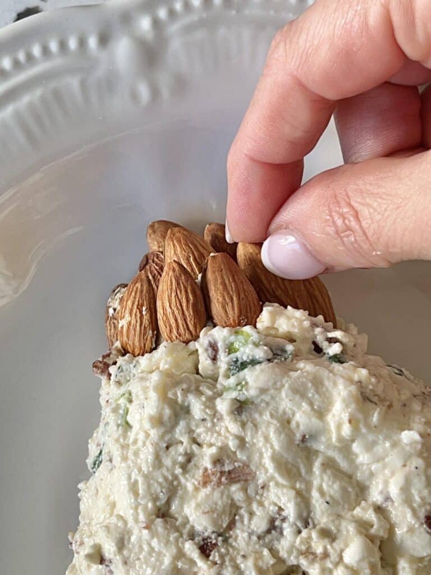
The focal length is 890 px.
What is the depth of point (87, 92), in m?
0.21
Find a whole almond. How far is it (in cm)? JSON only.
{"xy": [284, 287], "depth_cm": 19.2}
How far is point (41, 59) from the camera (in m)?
0.21
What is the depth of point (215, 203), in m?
0.22
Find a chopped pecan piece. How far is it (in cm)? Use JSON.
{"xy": [225, 475], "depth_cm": 16.2}
